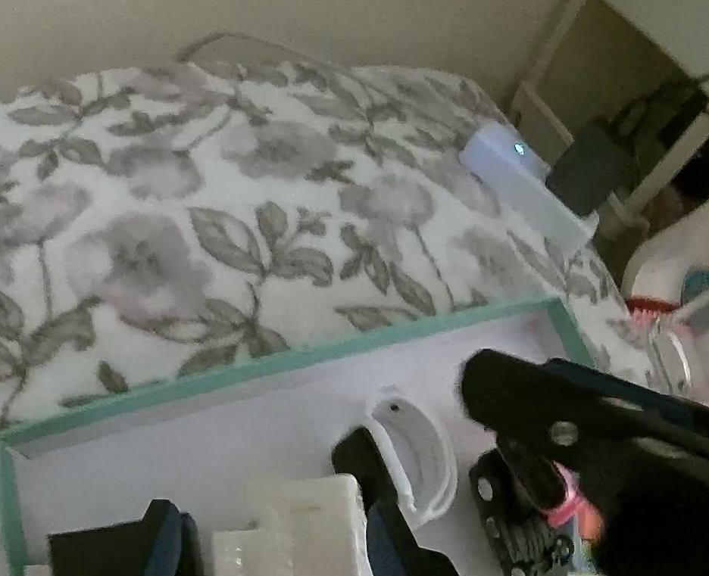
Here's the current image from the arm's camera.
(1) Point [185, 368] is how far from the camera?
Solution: That's 19.7 centimetres.
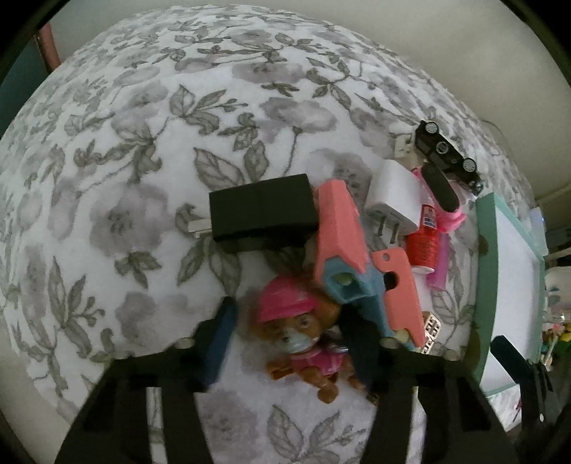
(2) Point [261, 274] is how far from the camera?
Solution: That's 13.3 centimetres.
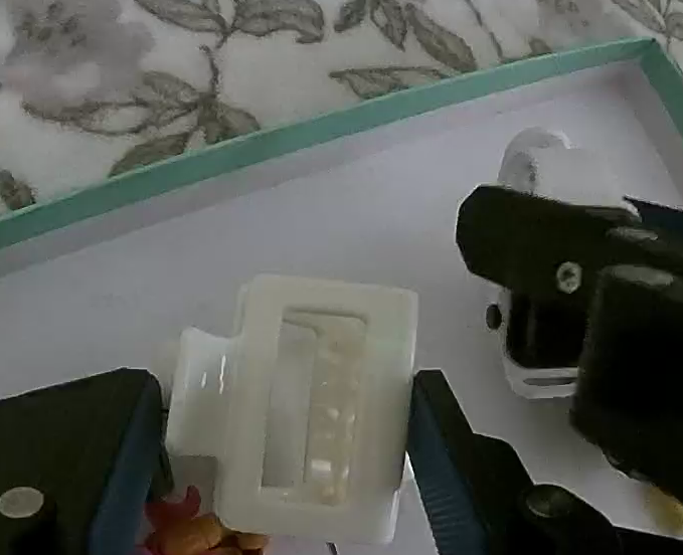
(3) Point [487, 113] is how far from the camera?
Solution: That's 21.1 centimetres.
